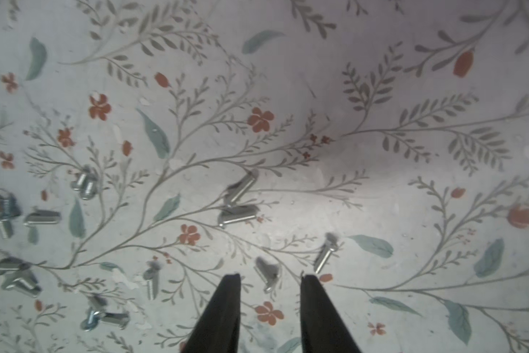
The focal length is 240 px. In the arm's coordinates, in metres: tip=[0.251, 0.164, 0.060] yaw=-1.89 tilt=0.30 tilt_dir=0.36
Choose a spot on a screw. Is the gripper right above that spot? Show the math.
Screw: pixel (241, 187)
Going straight down, the gripper lands at: (288, 218)
Error right in the picture ≈ -0.027 m
Error up in the picture ≈ 0.018 m
Picture right, in the arm's axes = (cos(yaw), sin(yaw)) = (cos(-1.89), sin(-1.89)) = (-0.314, -0.949)
Picture up, in the arm's axes = (-sin(yaw), cos(yaw)) = (0.949, -0.314)
Move = error right × picture right + error up × picture up = -0.027 × (-0.314, -0.949) + 0.018 × (0.949, -0.314) = (0.026, 0.020) m
Goal = tip + move = (0.251, 0.164) + (0.026, 0.020) = (0.277, 0.184) m
Length of the move = √(0.026² + 0.020²) = 0.033 m
Lined up (within 0.02 m)? 0.033 ≥ 0.02, so no
